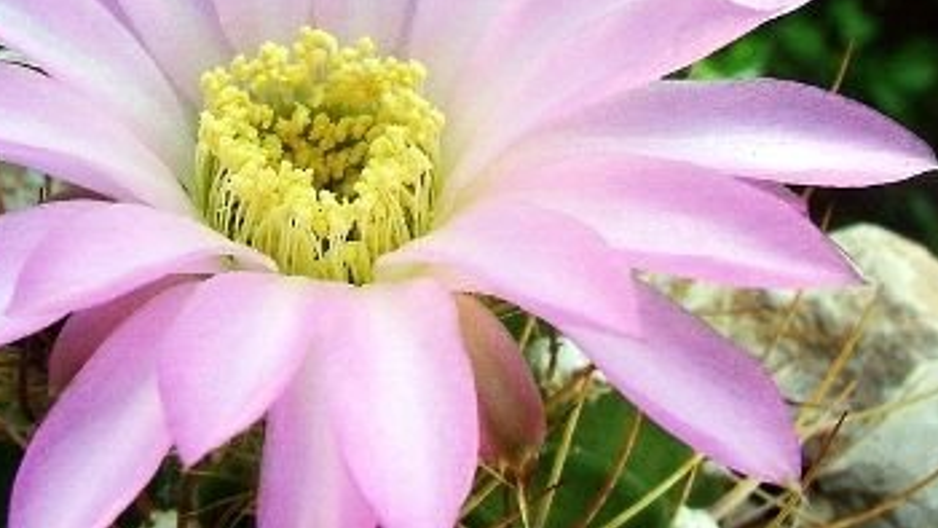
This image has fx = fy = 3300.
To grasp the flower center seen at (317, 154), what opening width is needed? roughly 0.7 inches
